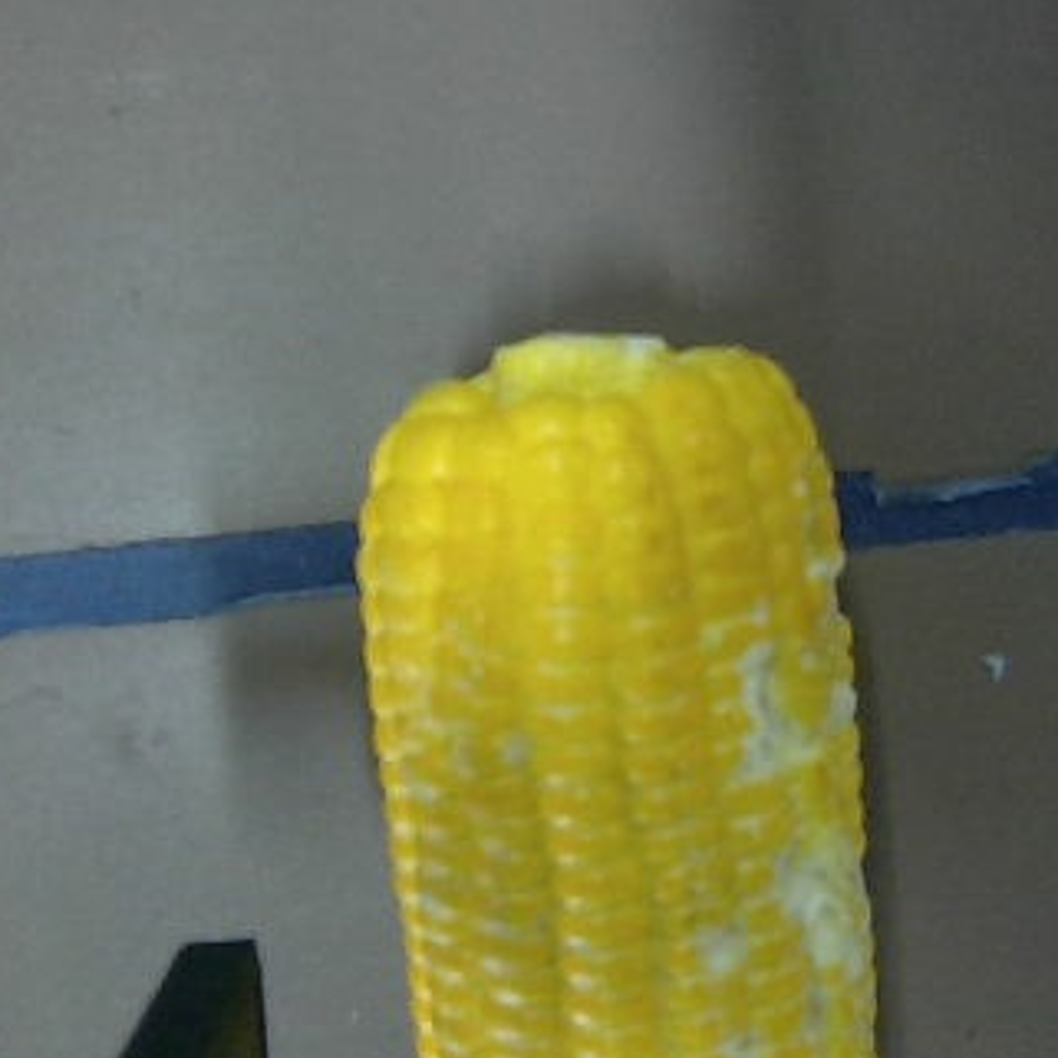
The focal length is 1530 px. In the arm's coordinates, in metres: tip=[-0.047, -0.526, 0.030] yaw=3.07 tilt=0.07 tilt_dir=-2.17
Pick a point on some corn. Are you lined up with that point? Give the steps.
Corn: pixel (608, 650)
Going straight down, the gripper lands at: (717, 972)
Gap right in the picture ≈ -0.012 m
Gap up in the picture ≈ 0.037 m
Picture right, in the arm's axes = (cos(yaw), sin(yaw)) = (cos(3.07), sin(3.07)) = (-0.997, 0.072)
Picture up, in the arm's axes = (-sin(yaw), cos(yaw)) = (-0.072, -0.997)
Move = gap right × picture right + gap up × picture up = -0.012 × (-0.997, 0.072) + 0.037 × (-0.072, -0.997) = (0.009, -0.038) m
Goal = tip + move = (-0.047, -0.526) + (0.009, -0.038) = (-0.038, -0.564) m
Distance to move = √(0.009² + (-0.038)²) = 0.039 m
Lined up (within 0.02 m)? 0.039 ≥ 0.02, so no
